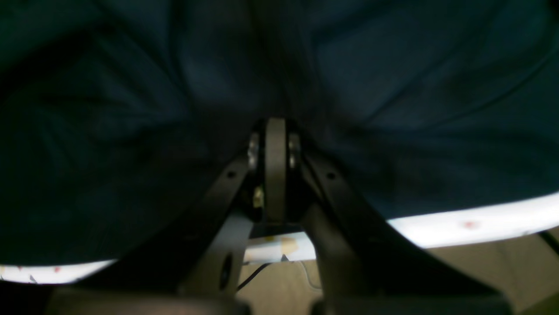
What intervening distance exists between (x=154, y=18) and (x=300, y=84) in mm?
94

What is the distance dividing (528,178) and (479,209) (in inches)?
1.17

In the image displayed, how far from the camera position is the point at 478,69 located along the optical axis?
0.12m

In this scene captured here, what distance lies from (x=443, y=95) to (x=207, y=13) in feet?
0.46

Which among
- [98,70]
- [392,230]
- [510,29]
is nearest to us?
[392,230]

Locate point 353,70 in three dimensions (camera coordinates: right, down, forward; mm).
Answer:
(41, -49, 133)

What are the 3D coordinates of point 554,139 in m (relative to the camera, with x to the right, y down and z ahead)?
(0.145, -0.010, 0.124)

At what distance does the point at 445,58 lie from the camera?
124mm

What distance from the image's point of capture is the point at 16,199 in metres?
0.18

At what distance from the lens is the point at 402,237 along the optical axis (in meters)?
0.06

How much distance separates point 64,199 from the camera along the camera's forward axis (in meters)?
0.18

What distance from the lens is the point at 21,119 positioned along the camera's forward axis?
17.0 centimetres

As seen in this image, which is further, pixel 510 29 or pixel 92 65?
pixel 92 65

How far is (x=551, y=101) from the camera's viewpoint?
0.394 feet

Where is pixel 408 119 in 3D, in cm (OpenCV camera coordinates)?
(7.2, -2.1, 13.4)

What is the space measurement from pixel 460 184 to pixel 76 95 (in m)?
0.26

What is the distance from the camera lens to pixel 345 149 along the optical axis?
0.472 ft

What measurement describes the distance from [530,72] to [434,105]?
0.05 meters

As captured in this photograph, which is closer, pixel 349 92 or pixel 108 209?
pixel 349 92

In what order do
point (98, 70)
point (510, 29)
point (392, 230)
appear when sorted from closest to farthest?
point (392, 230) → point (510, 29) → point (98, 70)

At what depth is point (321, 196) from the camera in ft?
0.25

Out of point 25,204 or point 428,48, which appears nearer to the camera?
point 428,48

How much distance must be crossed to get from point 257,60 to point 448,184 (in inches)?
5.22
